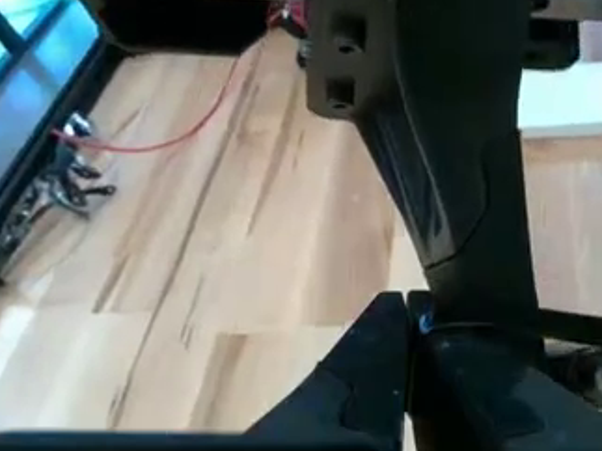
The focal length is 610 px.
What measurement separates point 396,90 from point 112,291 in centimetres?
30.8

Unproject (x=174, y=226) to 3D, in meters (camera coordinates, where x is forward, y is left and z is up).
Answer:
(0.384, 0.078, 0.000)

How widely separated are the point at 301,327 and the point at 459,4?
9.23 inches

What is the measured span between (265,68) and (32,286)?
0.23m

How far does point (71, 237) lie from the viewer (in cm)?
41.5

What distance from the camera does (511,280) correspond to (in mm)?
91

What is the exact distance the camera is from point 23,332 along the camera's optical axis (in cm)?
37.2

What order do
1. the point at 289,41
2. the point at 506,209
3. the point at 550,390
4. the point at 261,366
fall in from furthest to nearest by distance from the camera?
the point at 289,41 > the point at 261,366 > the point at 506,209 > the point at 550,390

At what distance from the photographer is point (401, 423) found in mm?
63

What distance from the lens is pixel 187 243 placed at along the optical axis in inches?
14.56

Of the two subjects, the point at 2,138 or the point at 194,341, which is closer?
the point at 194,341

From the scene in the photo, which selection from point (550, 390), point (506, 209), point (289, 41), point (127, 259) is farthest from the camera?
point (289, 41)

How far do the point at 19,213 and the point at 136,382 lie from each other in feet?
0.60

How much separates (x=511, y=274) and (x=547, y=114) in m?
0.27

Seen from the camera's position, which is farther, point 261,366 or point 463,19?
point 261,366

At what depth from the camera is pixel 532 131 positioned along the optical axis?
326mm

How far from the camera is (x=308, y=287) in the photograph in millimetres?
315

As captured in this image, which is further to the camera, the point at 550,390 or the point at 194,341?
the point at 194,341

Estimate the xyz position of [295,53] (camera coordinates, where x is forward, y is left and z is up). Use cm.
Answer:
(46.4, 0.3, 13.3)

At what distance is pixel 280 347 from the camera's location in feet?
0.98

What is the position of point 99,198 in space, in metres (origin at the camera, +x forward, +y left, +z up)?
(0.432, 0.139, 0.019)

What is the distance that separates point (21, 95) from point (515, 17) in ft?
9.96

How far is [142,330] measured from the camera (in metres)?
0.34
